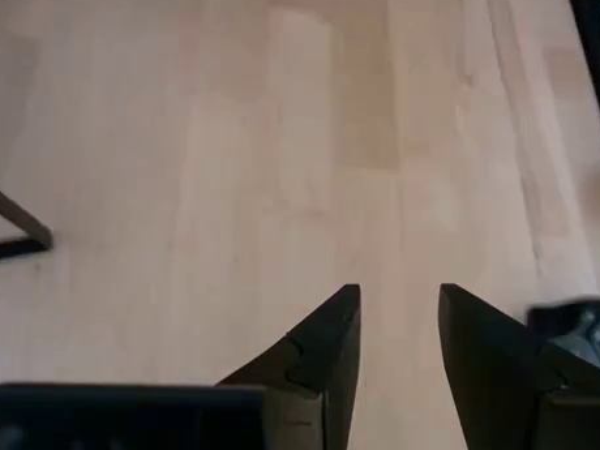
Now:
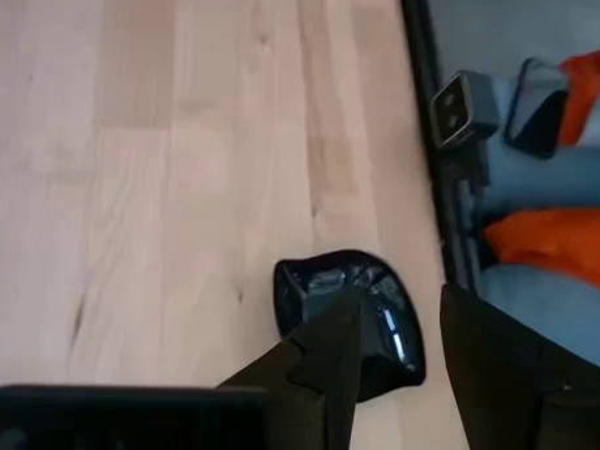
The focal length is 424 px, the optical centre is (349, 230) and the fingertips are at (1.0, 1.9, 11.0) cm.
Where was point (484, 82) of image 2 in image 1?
out of view
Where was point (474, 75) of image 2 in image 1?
out of view
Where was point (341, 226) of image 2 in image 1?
[560, 266]
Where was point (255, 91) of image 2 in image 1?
[468, 130]
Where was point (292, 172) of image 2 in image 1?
[511, 212]
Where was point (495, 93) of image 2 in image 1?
out of view
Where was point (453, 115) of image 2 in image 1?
out of view
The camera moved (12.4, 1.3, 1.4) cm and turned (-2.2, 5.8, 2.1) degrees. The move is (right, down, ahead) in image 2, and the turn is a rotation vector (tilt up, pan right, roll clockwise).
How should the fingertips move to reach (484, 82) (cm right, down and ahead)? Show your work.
Match in image 1: out of view, so can't triangulate
Depth by eye: about 30.3 cm
Right of the camera = (x - centre x) * depth / focal length = (484 - 349) * 30.3 / 424 = 9.6 cm
Down from the camera = (y - centre y) * depth / focal length = (82 - 230) * 30.3 / 424 = -10.6 cm
From the fingertips = (right, down, depth) - fingertips = (9.6, -10.6, 30.3) - (1.0, 1.9, 11.0) = (8.6, -12.5, 19.3) cm
Between the fingers? no
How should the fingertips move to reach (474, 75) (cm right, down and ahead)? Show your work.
Match in image 1: out of view, so can't triangulate
Depth by eye: about 30.2 cm
Right of the camera = (x - centre x) * depth / focal length = (474 - 349) * 30.2 / 424 = 8.9 cm
Down from the camera = (y - centre y) * depth / focal length = (75 - 230) * 30.2 / 424 = -11.0 cm
From the fingertips = (right, down, depth) - fingertips = (8.9, -11.0, 30.2) - (1.0, 1.9, 11.0) = (7.9, -12.9, 19.2) cm
Between the fingers? no
